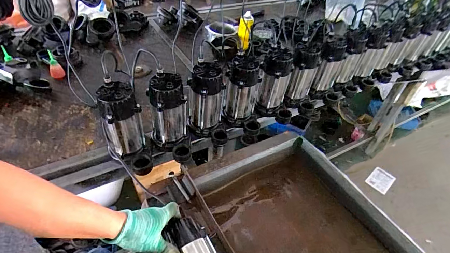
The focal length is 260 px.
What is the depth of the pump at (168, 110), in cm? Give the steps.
Edge pixels: (164, 71), (174, 159)
Physical span: about 25.6 cm
Apparent span = sqrt((174 - 164)^2 + (159 - 71)^2) = 89 px
Distance from the camera = focal length * physical span / apparent span = 260 * 25.6 / 89 = 74.8 cm
